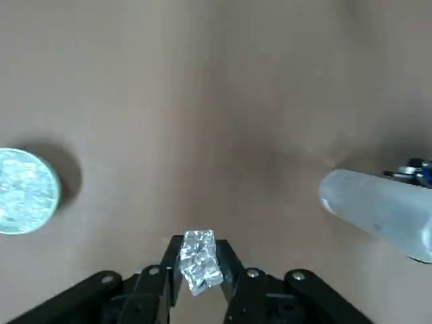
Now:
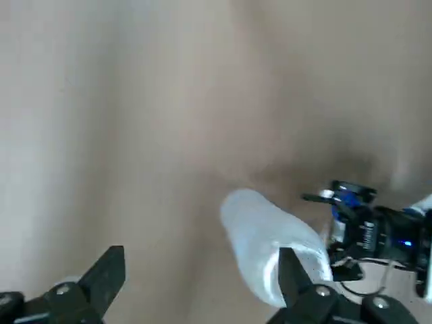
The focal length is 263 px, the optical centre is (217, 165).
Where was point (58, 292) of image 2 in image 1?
on the gripper
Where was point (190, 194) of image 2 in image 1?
[285, 174]
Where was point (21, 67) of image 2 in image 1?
[130, 61]
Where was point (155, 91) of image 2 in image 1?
[253, 79]
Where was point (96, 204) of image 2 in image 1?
[202, 187]
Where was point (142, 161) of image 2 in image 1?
[243, 146]
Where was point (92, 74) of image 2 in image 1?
[195, 65]
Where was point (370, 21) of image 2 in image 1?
out of view
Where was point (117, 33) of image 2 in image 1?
[217, 24]
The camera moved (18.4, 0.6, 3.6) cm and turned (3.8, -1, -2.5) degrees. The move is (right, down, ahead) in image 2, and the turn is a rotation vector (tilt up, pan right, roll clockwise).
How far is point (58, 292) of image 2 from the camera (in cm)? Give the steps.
In image 1: it moves with the camera, so can't triangulate
Estimated depth ≈ 9.4 cm
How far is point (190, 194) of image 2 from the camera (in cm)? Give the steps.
In image 1: (285, 174)
Lens distortion: small
With the camera's turn undone = (285, 174) rotated by (-3.8, 1, 2.5) degrees = (289, 195)
Parallax in x = 289 - 190 = 99 px
Pixels from centre = 289 - 217 = 72 px
Depth = (focal length × move right - pixels from centre × move ahead) / parallax = (263 × 18.4 - 72 × 3.6) / 99 = (4839.2 - 259.2) / 99 = 4580 / 99 = 46.3 cm
